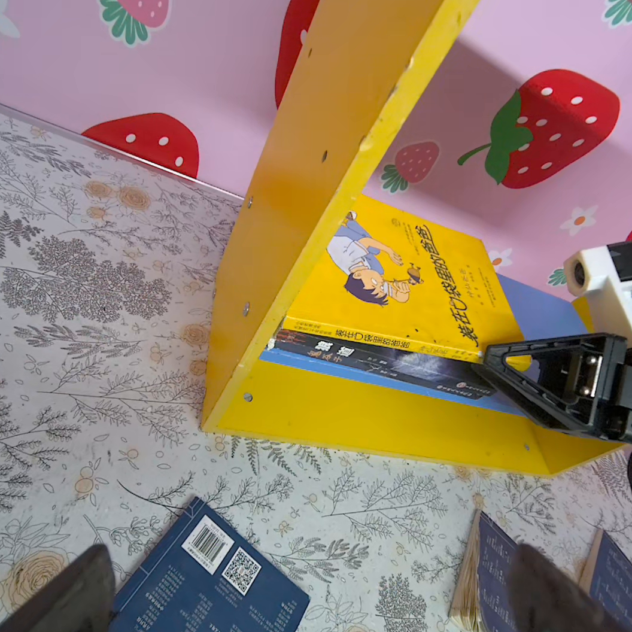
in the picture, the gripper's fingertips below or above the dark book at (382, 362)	below
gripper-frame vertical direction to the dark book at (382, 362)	down
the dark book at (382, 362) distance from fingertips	23.0 centimetres
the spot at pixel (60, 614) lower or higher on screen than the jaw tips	lower
